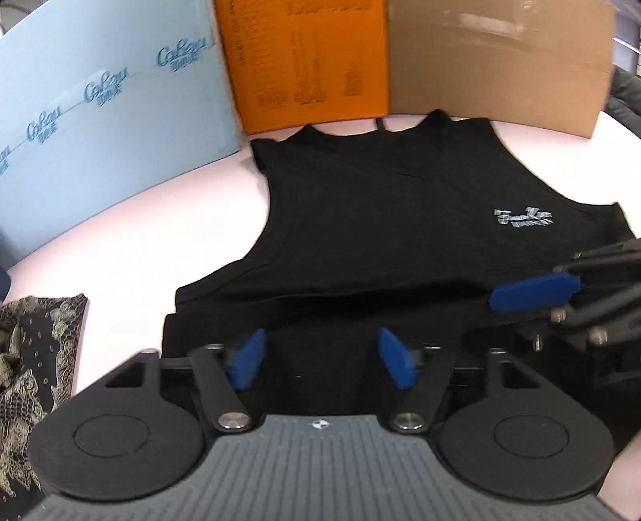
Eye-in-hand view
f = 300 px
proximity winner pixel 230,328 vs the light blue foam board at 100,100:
pixel 230,328
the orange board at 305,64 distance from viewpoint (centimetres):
31.6
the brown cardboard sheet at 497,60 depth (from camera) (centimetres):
29.5
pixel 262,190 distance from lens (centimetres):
28.1
